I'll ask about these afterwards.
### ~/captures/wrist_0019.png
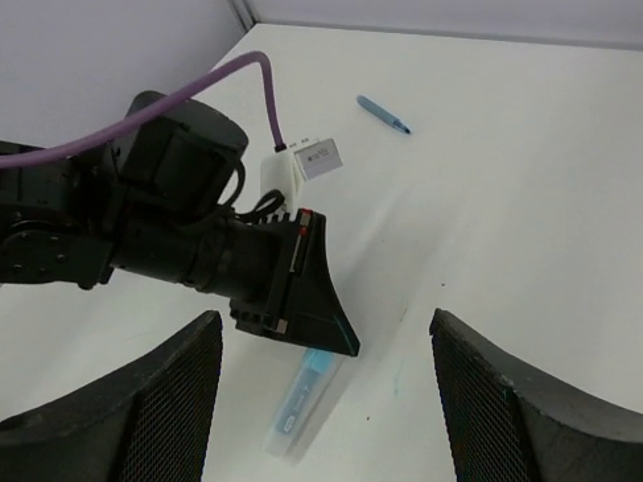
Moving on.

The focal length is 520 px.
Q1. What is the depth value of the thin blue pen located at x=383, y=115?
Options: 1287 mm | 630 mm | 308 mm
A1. 630 mm

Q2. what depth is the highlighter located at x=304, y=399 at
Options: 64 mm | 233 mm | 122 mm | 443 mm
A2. 443 mm

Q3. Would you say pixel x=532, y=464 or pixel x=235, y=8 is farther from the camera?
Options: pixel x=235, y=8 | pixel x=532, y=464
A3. pixel x=235, y=8

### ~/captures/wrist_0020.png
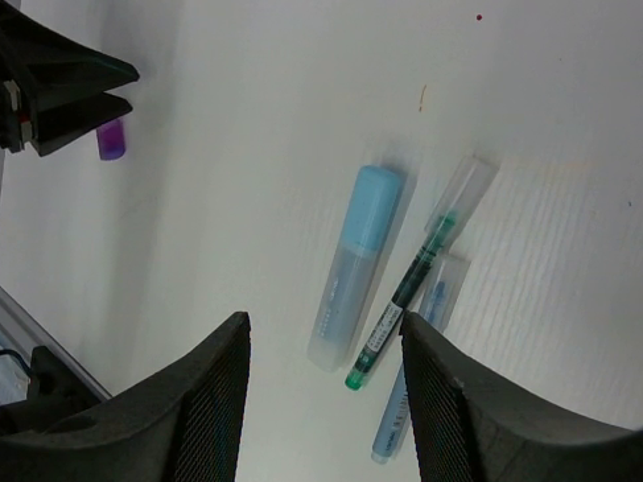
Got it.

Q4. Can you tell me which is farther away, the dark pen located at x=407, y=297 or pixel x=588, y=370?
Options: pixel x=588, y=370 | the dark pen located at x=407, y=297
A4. the dark pen located at x=407, y=297

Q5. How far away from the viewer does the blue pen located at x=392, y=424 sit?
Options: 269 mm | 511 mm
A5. 269 mm

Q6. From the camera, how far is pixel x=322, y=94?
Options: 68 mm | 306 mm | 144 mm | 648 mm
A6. 306 mm

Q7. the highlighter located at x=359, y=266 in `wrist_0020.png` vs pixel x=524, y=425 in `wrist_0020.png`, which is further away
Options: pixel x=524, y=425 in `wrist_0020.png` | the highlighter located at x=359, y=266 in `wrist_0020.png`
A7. the highlighter located at x=359, y=266 in `wrist_0020.png`

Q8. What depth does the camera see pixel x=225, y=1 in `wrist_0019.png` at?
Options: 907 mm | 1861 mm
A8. 907 mm

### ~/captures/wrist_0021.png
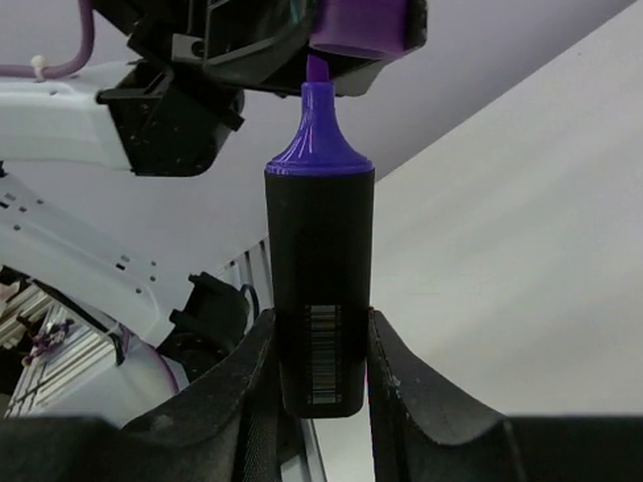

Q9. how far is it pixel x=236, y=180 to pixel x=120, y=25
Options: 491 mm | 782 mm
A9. 491 mm

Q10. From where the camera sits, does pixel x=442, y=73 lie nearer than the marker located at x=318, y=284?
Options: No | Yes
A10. No

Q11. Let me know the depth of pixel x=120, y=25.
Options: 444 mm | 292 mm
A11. 292 mm

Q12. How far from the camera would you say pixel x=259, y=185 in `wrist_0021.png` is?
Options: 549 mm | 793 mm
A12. 793 mm

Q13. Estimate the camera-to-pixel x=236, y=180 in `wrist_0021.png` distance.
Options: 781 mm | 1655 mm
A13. 781 mm

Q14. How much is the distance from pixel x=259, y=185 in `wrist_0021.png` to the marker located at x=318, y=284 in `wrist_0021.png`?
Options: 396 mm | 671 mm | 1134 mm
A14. 671 mm

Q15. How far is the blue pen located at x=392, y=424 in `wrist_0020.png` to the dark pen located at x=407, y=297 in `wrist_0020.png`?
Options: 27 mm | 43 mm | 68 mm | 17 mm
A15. 68 mm

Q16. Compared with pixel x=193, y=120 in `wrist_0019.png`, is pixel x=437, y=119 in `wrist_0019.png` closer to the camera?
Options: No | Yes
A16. No

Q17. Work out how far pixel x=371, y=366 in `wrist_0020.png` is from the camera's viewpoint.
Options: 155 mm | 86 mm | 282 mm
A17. 282 mm

